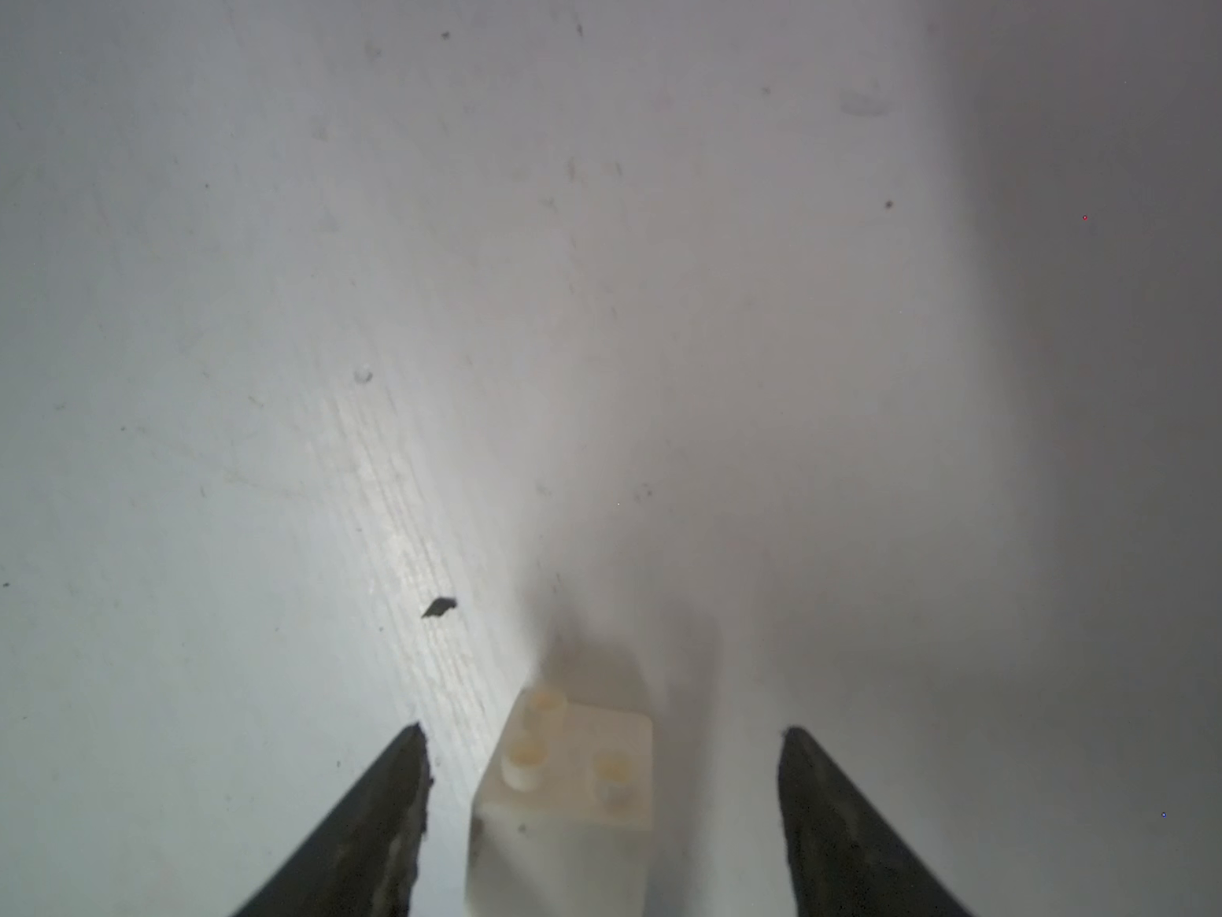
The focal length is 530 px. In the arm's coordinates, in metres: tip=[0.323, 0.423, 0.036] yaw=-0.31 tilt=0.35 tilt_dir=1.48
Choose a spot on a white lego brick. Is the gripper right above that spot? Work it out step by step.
White lego brick: at (548, 798)
Spot straight below the gripper: (593, 758)
Error right in the image ≈ -0.006 m
Error up in the image ≈ 0.002 m
Image right, in the arm's axes = (cos(yaw), sin(yaw)) = (cos(-0.31), sin(-0.31)) = (0.952, -0.305)
Image up, in the arm's axes = (-sin(yaw), cos(yaw)) = (0.305, 0.952)
Move = error right · image right + error up · image up = -0.006 · (0.952, -0.305) + 0.002 · (0.305, 0.952) = (-0.005, 0.004) m
Target = tip + move = (0.323, 0.423) + (-0.005, 0.004) = (0.318, 0.427) m
Distance to move = √((-0.005)² + 0.004²) = 0.006 m
Lined up (within 0.02 m)? 0.006 < 0.02, so yes
